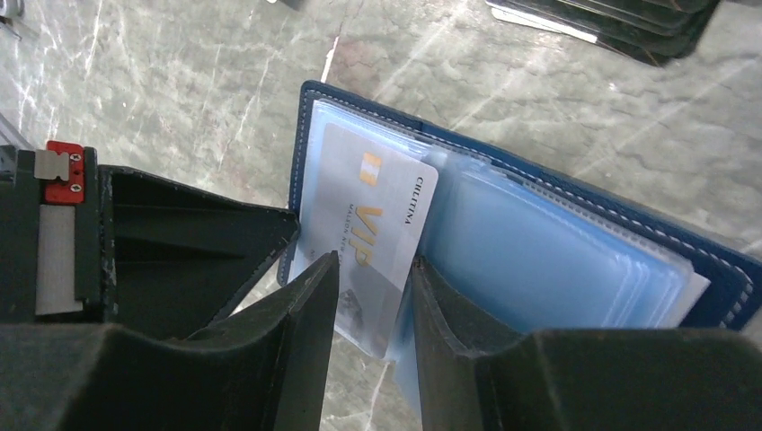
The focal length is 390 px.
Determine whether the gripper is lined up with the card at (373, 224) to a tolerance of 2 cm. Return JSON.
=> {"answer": true}
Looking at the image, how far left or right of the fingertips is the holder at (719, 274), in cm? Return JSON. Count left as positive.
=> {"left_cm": -9.0}
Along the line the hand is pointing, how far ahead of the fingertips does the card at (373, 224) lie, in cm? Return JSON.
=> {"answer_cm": 1.1}
